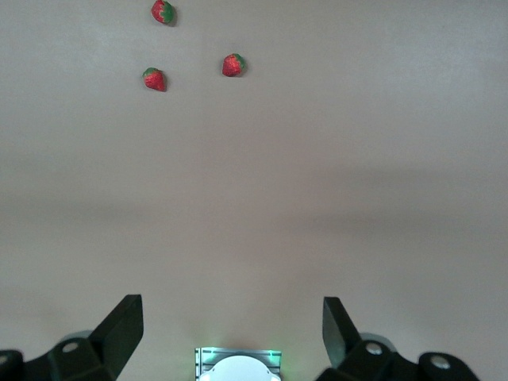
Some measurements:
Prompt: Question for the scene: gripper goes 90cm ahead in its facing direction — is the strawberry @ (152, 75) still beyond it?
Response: no

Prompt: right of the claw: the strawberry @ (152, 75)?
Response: no

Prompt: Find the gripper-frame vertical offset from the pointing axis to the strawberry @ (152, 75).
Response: up 20.7cm

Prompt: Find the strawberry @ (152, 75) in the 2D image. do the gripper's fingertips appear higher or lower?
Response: lower

